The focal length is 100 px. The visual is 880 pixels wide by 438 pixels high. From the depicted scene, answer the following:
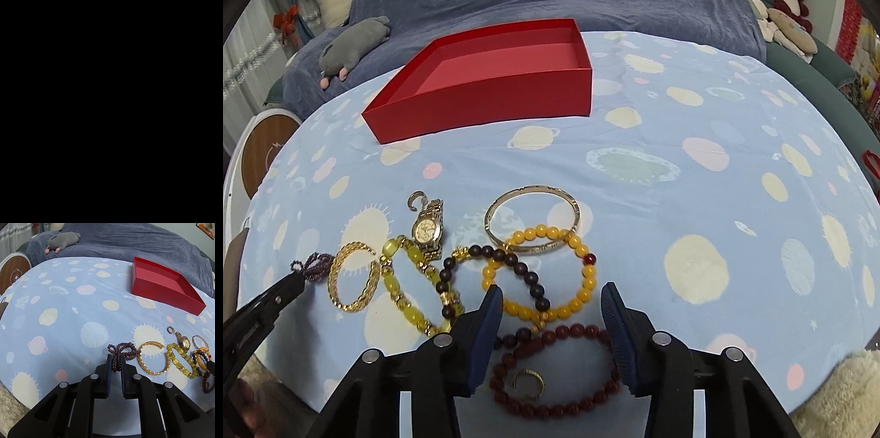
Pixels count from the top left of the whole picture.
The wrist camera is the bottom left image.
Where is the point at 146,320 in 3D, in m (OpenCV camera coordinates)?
(0.078, -0.021, 0.193)

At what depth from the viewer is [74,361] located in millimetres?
136

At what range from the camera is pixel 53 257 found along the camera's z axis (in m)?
0.700

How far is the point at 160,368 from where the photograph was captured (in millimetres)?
138

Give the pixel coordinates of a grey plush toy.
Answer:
[62, 241]

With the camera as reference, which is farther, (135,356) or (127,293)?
(127,293)

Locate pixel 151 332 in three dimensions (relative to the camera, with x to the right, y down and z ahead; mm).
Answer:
(82, 4, 177)

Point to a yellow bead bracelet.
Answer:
(178, 360)

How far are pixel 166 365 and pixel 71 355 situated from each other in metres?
0.152

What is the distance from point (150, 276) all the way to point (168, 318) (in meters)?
0.225

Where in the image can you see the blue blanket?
[132,241]

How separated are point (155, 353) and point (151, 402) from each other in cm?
12.1

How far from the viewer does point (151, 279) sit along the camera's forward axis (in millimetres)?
319

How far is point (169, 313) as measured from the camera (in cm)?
21.6

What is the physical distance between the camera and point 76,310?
0.190 metres

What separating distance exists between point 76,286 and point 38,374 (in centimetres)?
21.9

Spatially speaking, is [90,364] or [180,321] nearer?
[90,364]

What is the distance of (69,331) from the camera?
0.533 ft

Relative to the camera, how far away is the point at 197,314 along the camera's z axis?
0.226 m

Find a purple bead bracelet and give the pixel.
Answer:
[125, 348]

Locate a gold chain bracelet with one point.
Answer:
(141, 363)

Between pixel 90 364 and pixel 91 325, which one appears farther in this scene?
pixel 91 325

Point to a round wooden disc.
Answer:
[13,272]
